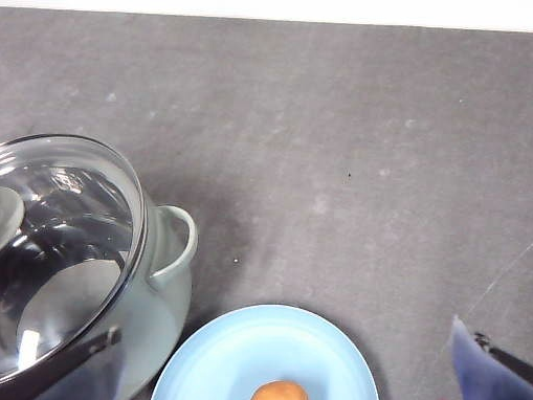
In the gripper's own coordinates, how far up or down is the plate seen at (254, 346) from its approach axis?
down: 17.6cm
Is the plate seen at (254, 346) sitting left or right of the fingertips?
left
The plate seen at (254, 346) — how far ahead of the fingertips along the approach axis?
27.1cm
